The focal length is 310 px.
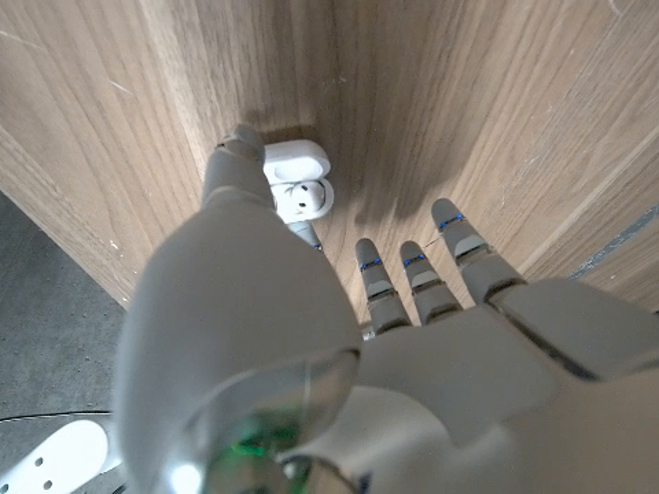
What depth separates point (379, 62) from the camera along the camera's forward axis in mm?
141

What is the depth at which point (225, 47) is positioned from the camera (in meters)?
0.130

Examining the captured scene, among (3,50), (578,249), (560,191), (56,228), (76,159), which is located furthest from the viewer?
(578,249)

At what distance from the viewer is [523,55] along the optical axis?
145 mm

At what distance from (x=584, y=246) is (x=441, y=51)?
0.243m

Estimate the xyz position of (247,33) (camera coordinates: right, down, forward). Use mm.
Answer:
(-33, -80, 128)

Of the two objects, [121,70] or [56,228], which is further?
[56,228]

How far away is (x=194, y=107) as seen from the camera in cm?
14.8

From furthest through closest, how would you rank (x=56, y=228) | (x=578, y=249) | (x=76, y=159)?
(x=578, y=249) → (x=56, y=228) → (x=76, y=159)

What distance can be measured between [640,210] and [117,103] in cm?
36.7

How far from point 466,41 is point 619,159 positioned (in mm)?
150

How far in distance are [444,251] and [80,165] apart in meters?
0.248

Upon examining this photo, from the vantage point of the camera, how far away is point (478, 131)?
6.85 inches

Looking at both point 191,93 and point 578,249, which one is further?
point 578,249

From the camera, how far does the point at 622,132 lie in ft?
0.608

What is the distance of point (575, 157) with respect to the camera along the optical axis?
19.6cm

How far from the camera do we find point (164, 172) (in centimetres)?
17.3

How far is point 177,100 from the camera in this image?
0.144 metres

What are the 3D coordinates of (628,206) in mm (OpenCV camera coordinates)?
(238, -29, 240)

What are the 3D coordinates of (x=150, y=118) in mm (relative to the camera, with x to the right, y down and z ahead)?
(-86, -56, 149)

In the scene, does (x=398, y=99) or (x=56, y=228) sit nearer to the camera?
(x=398, y=99)

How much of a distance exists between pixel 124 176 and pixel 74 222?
0.055 m

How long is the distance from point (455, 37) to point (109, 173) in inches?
7.30
